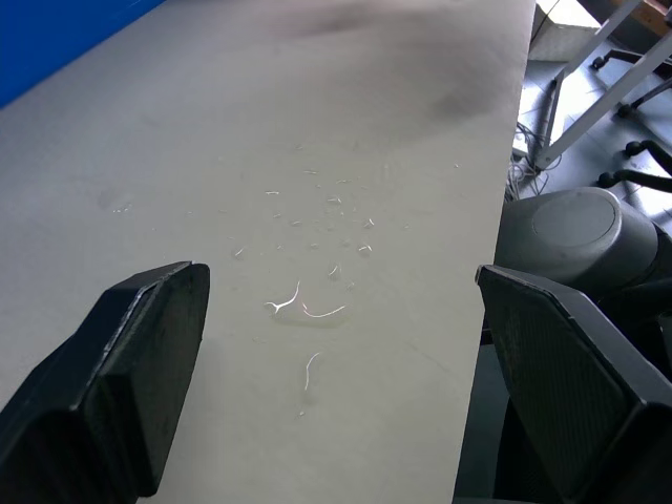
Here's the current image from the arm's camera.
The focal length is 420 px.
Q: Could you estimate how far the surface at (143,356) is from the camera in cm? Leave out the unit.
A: 6.2
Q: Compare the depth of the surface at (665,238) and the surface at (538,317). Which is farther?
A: surface at (665,238)
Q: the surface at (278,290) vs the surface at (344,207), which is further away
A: surface at (344,207)
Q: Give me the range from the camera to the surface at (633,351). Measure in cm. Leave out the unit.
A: 6.1
